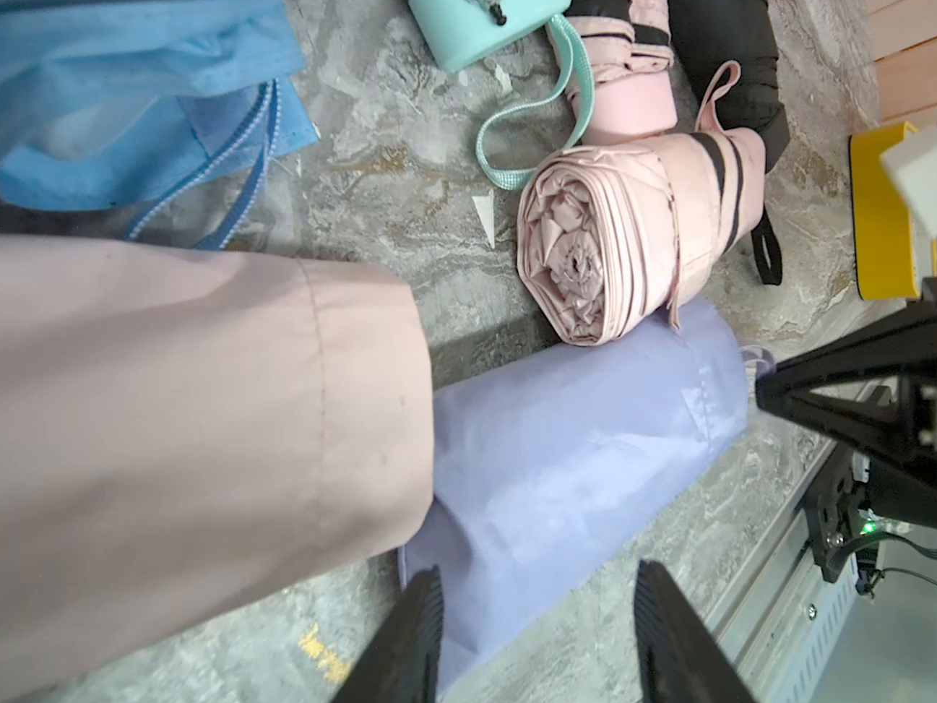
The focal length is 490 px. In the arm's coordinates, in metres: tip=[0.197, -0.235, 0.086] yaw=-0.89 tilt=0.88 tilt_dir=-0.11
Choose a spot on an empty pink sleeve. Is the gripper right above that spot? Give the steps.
Empty pink sleeve: at (121, 430)
Spot straight below the gripper: (437, 531)
Offset right in the picture ≈ -0.064 m
Offset up in the picture ≈ 0.030 m
Picture right, in the arm's axes = (cos(yaw), sin(yaw)) = (cos(-0.89), sin(-0.89)) = (0.629, -0.777)
Picture up, in the arm's axes = (-sin(yaw), cos(yaw)) = (0.777, 0.629)
Move = offset right * picture right + offset up * picture up = -0.064 * (0.629, -0.777) + 0.030 * (0.777, 0.629) = (-0.017, 0.069) m
New position = tip + move = (0.197, -0.235) + (-0.017, 0.069) = (0.180, -0.166) m
Distance to move = sqrt((-0.017)^2 + 0.069^2) = 0.071 m
Lined up (within 0.02 m)? 0.071 >= 0.02, so no
